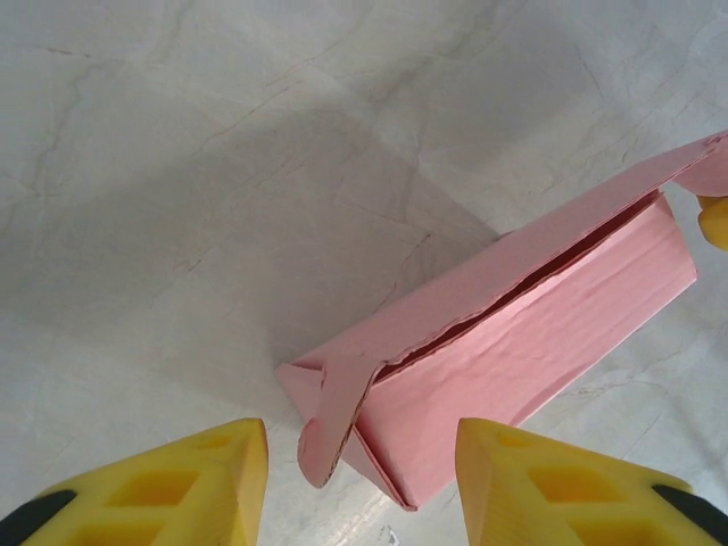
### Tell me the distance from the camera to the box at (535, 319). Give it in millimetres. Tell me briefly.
139 mm from the camera.

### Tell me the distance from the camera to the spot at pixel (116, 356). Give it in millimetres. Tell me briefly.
195 mm from the camera.

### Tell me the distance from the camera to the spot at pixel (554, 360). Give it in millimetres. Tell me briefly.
141 mm from the camera.

